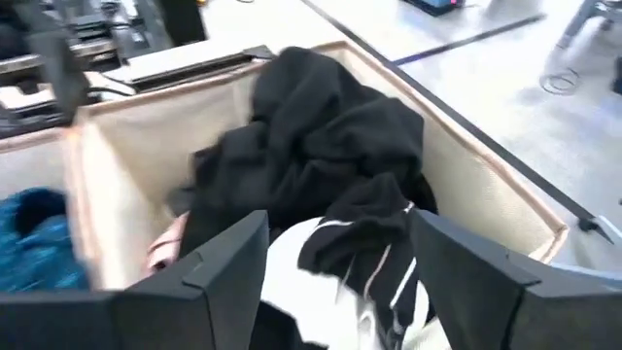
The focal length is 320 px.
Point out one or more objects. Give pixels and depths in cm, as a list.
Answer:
- black garment (321, 126): 22.7 cm

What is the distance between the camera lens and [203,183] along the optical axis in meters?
0.27

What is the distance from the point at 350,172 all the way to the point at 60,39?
11.74 inches

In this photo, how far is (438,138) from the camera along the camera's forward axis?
11.68 inches

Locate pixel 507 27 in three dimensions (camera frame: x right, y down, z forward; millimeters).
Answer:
(1677, -1263, 2653)

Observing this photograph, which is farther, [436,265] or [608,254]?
[608,254]

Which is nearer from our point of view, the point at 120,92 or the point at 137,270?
the point at 137,270

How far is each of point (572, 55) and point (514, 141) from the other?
4.039ft

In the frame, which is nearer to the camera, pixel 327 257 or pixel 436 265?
pixel 436 265

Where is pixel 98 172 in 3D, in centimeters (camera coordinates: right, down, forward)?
(-18.3, -0.3, 26.8)

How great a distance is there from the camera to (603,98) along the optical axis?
1.99 metres

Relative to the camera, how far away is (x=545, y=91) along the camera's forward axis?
6.714 ft

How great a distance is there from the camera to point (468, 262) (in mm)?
73

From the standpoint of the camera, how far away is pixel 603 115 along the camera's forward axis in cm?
188.7

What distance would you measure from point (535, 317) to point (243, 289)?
61mm

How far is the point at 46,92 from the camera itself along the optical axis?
0.31 metres

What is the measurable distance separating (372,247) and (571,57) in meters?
2.98

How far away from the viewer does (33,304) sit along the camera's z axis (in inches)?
1.27
